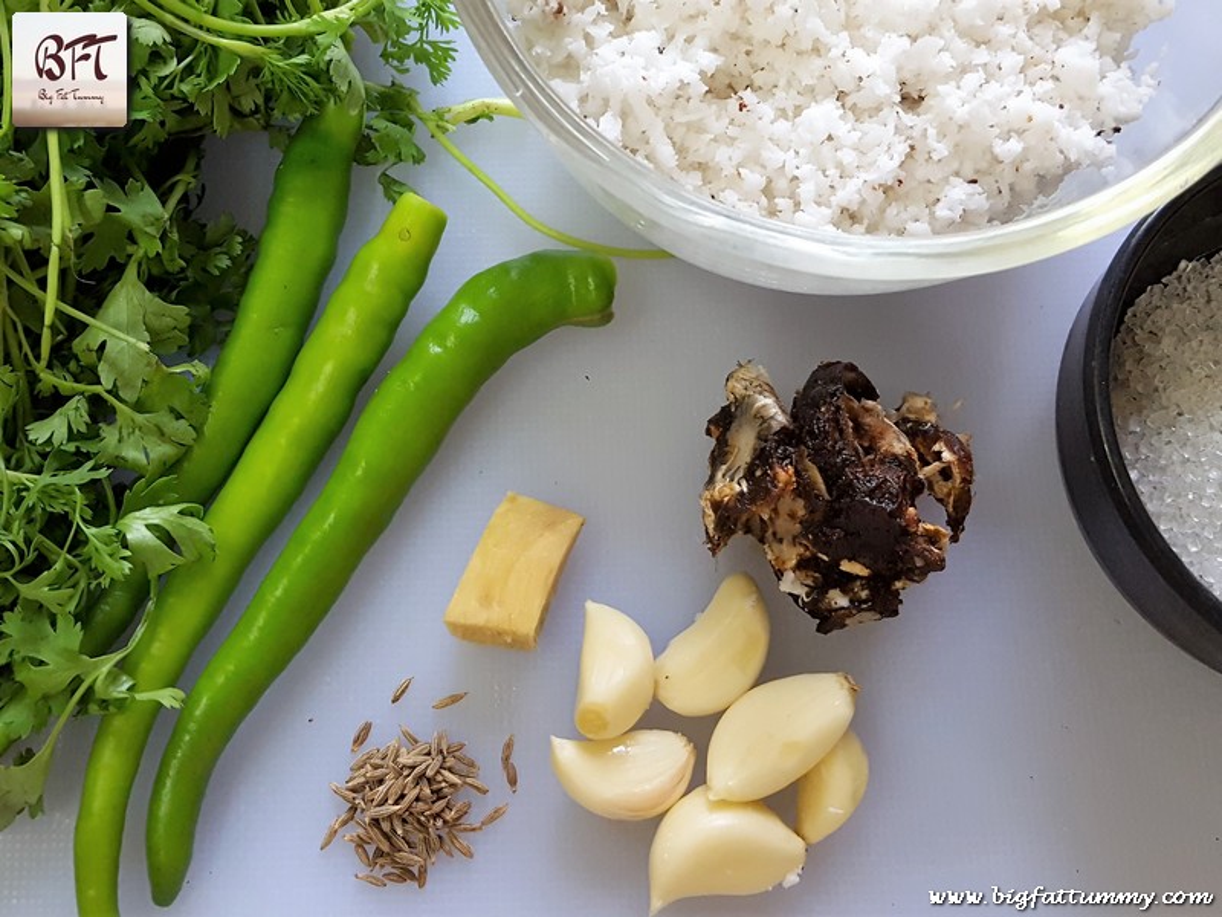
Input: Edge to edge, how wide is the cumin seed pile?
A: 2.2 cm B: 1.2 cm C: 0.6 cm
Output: A
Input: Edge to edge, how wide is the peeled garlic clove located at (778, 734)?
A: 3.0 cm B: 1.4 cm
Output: B
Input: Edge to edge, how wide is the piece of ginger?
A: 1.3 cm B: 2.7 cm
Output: A
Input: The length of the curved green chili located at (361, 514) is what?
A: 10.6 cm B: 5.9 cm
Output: A
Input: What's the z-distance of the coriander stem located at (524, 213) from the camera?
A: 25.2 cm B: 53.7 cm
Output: A
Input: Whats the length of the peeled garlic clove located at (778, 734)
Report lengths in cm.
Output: 2.5 cm.
